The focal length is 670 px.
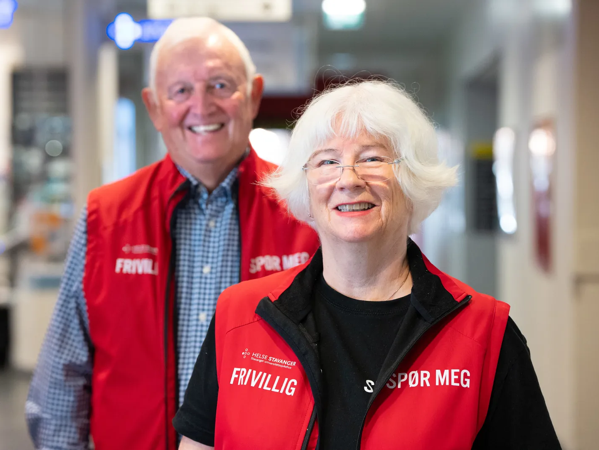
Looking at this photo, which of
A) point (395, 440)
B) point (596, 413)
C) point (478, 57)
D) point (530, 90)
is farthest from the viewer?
point (478, 57)

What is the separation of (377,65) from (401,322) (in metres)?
10.8

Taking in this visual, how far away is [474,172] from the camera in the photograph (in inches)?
333

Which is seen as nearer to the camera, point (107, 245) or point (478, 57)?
point (107, 245)

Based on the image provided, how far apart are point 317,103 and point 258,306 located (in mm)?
485

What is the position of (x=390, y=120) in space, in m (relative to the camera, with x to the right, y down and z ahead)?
(0.20, -0.23, 1.46)

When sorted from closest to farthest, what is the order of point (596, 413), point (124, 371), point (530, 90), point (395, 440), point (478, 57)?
point (395, 440), point (124, 371), point (596, 413), point (530, 90), point (478, 57)

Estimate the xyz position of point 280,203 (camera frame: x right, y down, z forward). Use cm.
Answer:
(-6, -6, 195)

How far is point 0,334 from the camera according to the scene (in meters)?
6.90

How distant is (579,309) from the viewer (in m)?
4.10

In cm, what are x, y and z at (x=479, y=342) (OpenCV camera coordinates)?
(37, 24, 137)

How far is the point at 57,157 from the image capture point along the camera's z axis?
6732mm

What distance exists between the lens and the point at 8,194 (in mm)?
6828

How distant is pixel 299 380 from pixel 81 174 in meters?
4.69

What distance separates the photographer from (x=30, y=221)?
651cm

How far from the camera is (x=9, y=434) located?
16.1 ft

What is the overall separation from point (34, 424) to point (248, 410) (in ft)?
2.98

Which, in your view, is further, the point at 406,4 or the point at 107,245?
the point at 406,4

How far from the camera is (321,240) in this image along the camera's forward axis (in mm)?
1543

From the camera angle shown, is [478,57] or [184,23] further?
[478,57]

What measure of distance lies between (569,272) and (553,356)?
0.75 meters

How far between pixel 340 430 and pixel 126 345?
752 mm

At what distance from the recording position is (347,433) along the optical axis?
135 centimetres
